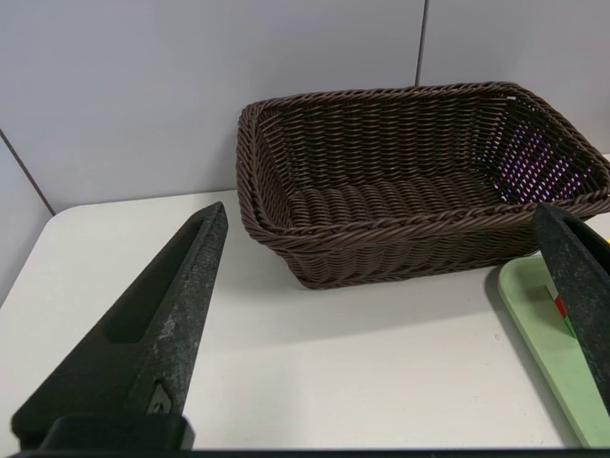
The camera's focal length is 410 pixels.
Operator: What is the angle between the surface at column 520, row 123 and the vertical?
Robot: around 14°
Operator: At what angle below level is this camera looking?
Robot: around 43°
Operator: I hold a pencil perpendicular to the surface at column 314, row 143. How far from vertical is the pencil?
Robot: around 82°
